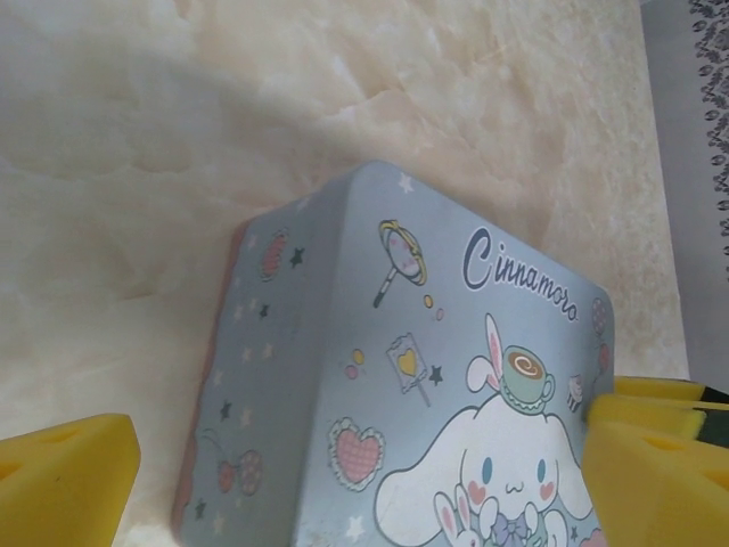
I'd like the distance from the camera to the surface at 664,46.
Answer: 24 inches.
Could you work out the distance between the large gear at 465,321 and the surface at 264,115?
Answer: Not visible.
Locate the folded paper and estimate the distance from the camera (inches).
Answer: Not in view.
